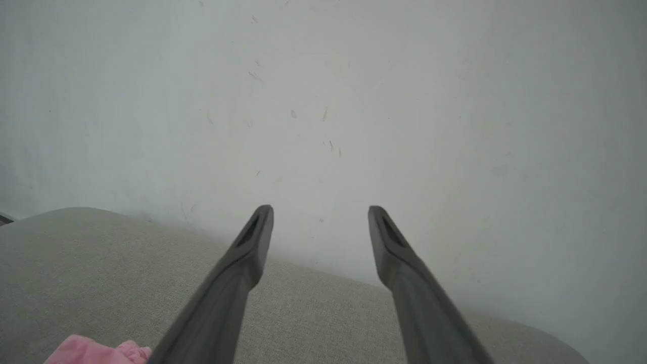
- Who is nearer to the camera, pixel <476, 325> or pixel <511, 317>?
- It's pixel <476, 325>.
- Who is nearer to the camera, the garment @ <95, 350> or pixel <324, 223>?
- It's the garment @ <95, 350>.
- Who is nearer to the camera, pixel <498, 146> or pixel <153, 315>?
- It's pixel <153, 315>.
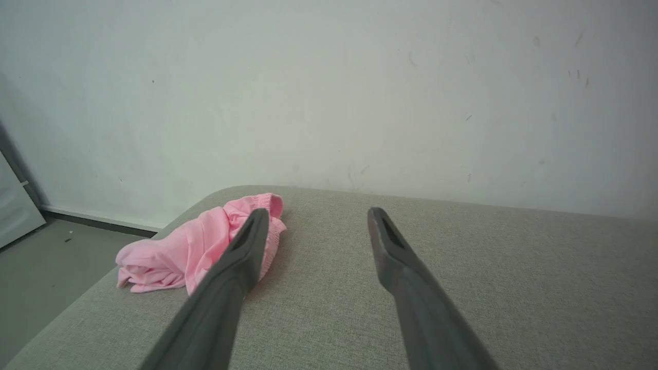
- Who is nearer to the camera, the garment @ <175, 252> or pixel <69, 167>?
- It's the garment @ <175, 252>.
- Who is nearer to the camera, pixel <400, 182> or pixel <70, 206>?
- It's pixel <400, 182>.
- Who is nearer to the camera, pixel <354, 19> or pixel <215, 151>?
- It's pixel <354, 19>.
